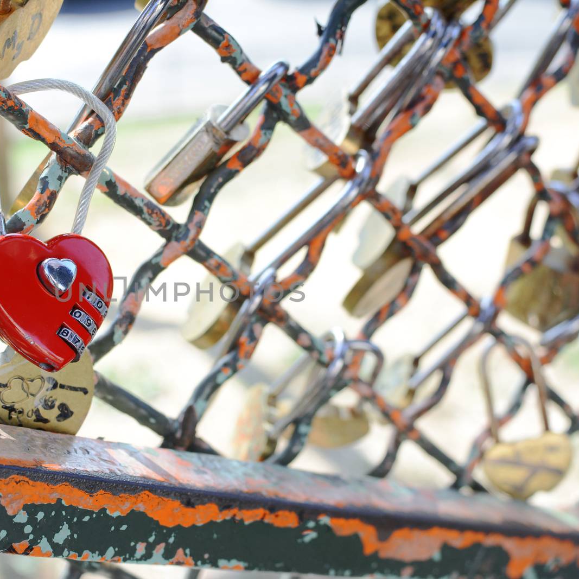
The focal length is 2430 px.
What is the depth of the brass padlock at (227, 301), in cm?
81.4
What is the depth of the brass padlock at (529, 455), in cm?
86.5
